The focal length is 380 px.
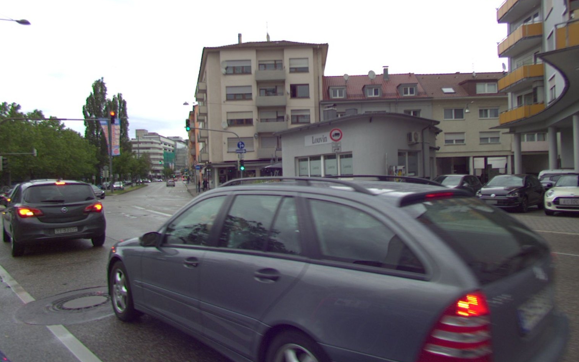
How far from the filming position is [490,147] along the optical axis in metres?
42.9

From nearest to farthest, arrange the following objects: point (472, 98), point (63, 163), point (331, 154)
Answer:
point (331, 154) → point (472, 98) → point (63, 163)

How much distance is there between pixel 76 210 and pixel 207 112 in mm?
38987

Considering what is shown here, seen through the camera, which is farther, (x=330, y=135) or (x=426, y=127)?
(x=426, y=127)

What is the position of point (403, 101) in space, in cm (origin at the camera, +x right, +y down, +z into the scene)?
(1290, -870, 4269)

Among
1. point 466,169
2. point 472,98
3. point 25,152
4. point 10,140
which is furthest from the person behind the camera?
point 25,152

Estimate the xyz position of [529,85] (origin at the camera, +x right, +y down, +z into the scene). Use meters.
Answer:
(18.16, -7.00, 28.28)

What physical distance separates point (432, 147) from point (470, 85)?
2501 centimetres

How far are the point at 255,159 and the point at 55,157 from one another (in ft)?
145

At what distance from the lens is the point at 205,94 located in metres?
47.1

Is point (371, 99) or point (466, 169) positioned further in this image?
point (466, 169)

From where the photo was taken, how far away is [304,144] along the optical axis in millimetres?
22353

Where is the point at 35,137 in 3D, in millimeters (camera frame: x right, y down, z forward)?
(-40004, -6698, 61510)

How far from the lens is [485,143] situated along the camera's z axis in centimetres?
4301

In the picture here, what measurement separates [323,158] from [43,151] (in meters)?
62.3

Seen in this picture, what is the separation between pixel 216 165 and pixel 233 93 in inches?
317

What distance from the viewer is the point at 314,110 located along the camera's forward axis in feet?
143

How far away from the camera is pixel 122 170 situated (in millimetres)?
58654

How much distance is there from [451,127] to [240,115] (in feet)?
78.8

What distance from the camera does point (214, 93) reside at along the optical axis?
43.9 meters

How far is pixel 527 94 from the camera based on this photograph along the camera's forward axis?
2934 cm

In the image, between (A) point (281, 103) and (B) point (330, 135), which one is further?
(A) point (281, 103)

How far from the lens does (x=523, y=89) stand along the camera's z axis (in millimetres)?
29158
